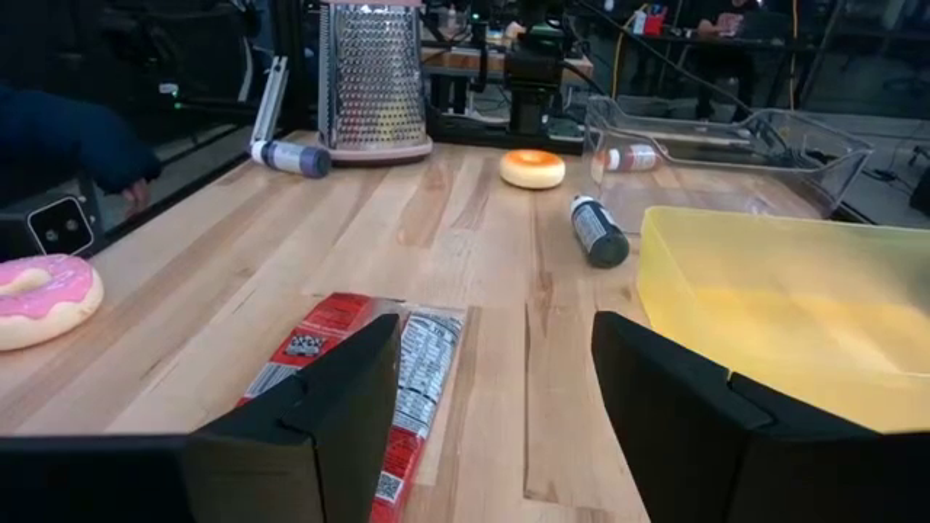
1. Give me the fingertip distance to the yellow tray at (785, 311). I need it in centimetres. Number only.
36.9
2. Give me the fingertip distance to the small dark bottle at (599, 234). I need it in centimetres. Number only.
32.7
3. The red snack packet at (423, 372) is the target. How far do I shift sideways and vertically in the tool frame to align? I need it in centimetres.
3.5 left and 10.9 down
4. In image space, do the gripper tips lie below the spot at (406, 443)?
no
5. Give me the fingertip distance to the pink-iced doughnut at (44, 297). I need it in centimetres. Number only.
33.4
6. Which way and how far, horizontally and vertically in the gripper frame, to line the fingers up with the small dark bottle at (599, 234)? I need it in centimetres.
10.8 right and 7.1 down
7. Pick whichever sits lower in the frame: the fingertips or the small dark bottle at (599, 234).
the fingertips
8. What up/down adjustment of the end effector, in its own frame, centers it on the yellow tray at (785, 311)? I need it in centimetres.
11.8 down
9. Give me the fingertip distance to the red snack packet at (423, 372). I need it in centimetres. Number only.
18.6
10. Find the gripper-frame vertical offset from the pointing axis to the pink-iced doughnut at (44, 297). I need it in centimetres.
7.2 down
